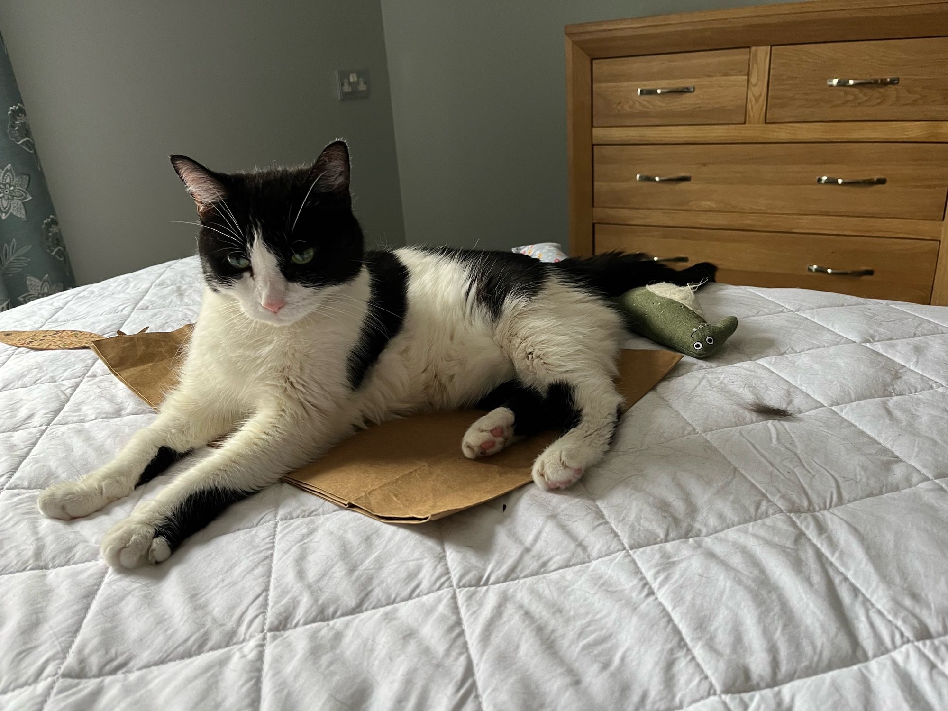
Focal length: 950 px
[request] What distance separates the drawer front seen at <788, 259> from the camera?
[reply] 1.85 meters
